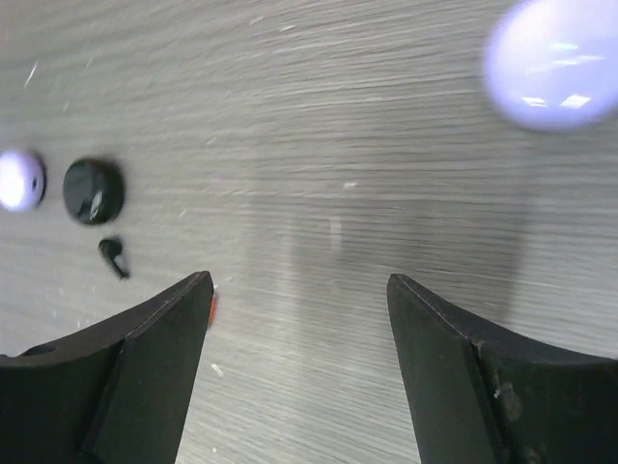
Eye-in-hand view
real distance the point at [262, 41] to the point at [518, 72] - 131 mm.
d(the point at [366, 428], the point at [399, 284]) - 91 mm.
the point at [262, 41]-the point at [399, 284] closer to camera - The point at [399, 284].
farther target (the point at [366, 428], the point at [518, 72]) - The point at [366, 428].
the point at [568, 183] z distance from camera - 141 mm.
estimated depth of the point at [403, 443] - 174 mm.
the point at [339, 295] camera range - 187 mm.
